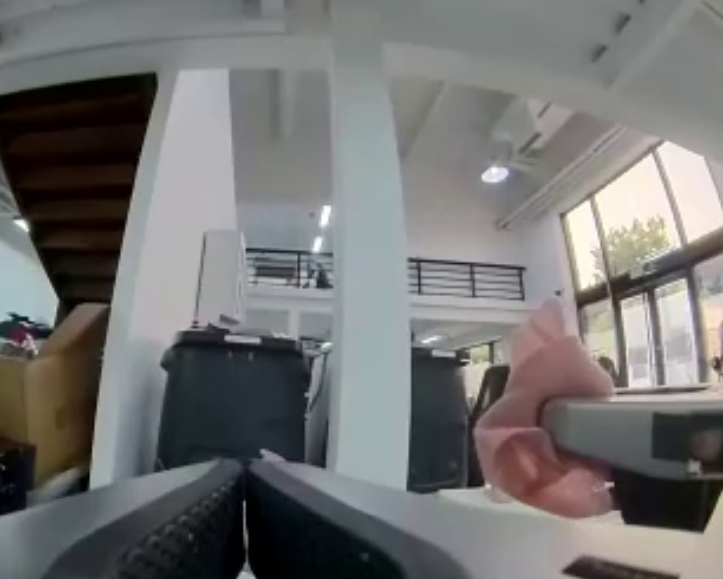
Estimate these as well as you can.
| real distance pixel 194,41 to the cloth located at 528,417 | 188 centimetres |
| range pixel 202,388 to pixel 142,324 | 38 centimetres |
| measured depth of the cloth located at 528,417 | 19 centimetres |
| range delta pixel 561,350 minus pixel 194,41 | -115 centimetres |
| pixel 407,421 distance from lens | 104 centimetres |
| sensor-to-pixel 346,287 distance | 112 centimetres |
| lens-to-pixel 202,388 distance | 115 centimetres |
